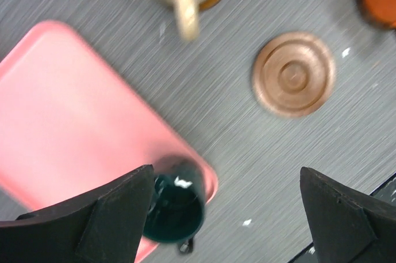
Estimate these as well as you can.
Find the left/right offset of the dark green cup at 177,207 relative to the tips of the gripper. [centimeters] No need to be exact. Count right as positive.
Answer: -6
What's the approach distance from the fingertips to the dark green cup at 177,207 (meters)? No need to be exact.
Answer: 0.05
